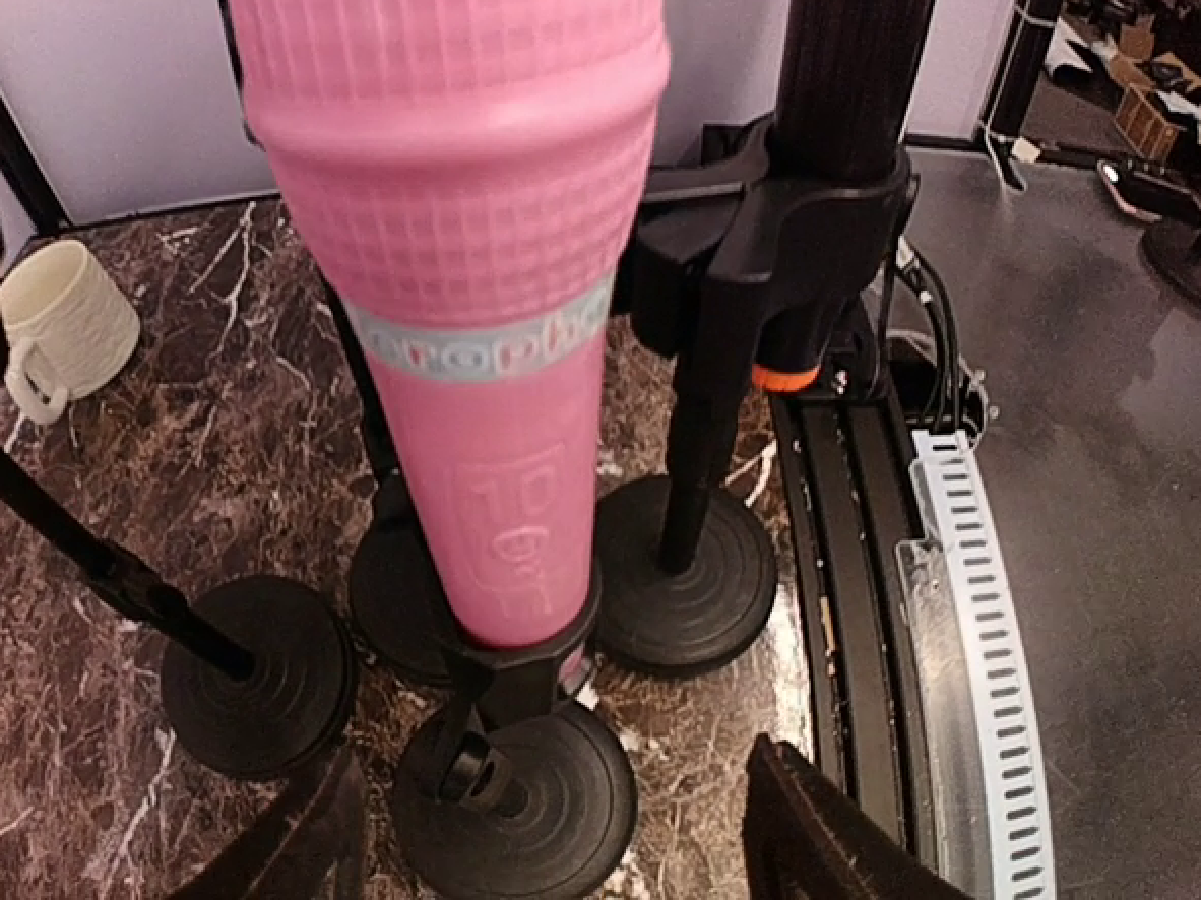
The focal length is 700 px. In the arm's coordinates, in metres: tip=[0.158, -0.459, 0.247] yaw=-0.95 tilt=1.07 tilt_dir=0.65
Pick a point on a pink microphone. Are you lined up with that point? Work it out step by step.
Pink microphone: at (458, 230)
Where the gripper would land, going straight down: (585, 839)
Offset right in the picture ~ -0.004 m
Offset up in the picture ~ 0.039 m
Picture right, in the arm's axes = (cos(yaw), sin(yaw)) = (cos(-0.95), sin(-0.95)) = (0.582, -0.813)
Picture up, in the arm's axes = (-sin(yaw), cos(yaw)) = (0.813, 0.582)
Move = offset right * picture right + offset up * picture up = -0.004 * (0.582, -0.813) + 0.039 * (0.813, 0.582) = (0.029, 0.026) m
New position = tip + move = (0.158, -0.459) + (0.029, 0.026) = (0.187, -0.433) m
Distance to move = sqrt(0.029**2 + 0.026**2) = 0.039 m
Lined up (within 0.02 m)? 0.039 >= 0.02, so no
